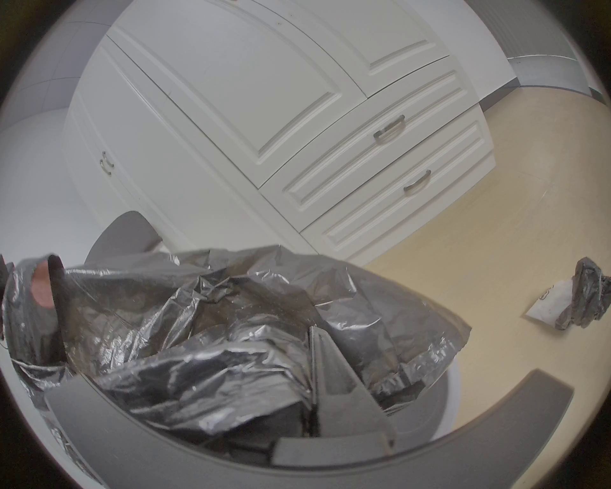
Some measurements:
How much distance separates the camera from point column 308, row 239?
around 21.2 in
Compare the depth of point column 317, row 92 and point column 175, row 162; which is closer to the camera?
point column 317, row 92
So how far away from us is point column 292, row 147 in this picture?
around 15.9 in
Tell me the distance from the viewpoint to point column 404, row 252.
around 19.9 in
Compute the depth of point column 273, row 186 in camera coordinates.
around 17.9 in
